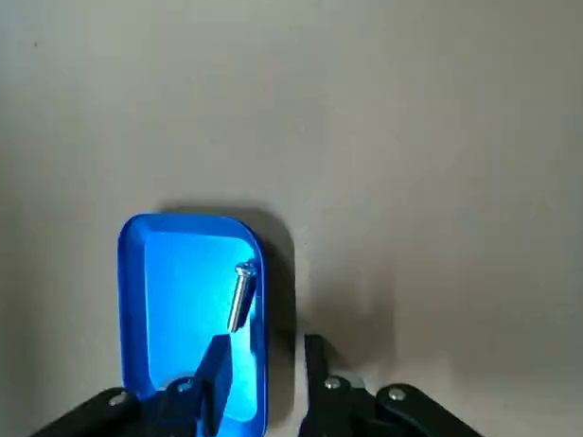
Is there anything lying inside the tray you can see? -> Yes, a silver metal screw or bolt is lying in it.
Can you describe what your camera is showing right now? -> I see a blue tray holding a single silver screw or bolt on a plain greyish surface, with my two black gripper fingers at the bottom of the view.
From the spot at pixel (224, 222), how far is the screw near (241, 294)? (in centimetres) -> The segment joining the spot at pixel (224, 222) and the screw near (241, 294) has a length of 3.2cm.
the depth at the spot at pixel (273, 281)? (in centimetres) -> The camera depth at the spot at pixel (273, 281) is 16.5cm.
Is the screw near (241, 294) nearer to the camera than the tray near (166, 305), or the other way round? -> From the camera's viewpoint, the closer of the tray near (166, 305) and the screw near (241, 294) is the screw.
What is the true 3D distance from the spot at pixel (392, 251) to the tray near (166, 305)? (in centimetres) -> The distance separating the spot at pixel (392, 251) and the tray near (166, 305) is roughly 11.6cm.
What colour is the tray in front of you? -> The tray is blue.
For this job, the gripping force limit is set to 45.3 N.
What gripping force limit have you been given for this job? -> 45.3 N
